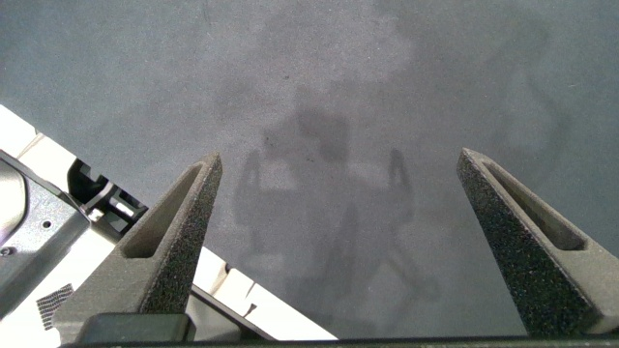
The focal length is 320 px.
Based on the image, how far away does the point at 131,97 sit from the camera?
218 millimetres

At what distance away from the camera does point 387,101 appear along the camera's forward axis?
216 millimetres

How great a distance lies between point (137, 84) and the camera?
0.217m

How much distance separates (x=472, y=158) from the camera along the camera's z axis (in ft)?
0.379

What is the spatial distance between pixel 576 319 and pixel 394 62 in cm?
17.9

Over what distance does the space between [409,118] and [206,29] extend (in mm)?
150

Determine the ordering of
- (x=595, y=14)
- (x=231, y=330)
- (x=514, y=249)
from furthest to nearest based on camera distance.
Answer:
1. (x=231, y=330)
2. (x=595, y=14)
3. (x=514, y=249)

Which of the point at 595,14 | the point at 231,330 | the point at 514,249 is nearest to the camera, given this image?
the point at 514,249

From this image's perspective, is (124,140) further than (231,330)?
No

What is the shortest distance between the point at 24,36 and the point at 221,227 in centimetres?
18.6

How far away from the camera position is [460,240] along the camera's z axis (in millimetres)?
232

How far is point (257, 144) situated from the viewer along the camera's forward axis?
0.223 m

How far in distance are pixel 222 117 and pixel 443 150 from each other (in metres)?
0.157

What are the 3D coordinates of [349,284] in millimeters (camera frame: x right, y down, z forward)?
(27, 84, 240)

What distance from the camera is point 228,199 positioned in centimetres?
23.0

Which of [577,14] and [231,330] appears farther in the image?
[231,330]

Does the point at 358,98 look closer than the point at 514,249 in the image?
No

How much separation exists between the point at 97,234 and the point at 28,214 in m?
0.070

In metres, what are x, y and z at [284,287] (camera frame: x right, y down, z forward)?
(-0.022, 0.087, 0.241)

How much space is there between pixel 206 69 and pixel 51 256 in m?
0.230

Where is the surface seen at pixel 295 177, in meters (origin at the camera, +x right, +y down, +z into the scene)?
(-0.013, 0.002, 0.226)

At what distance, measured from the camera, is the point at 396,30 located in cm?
20.8

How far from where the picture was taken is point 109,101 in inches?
8.62
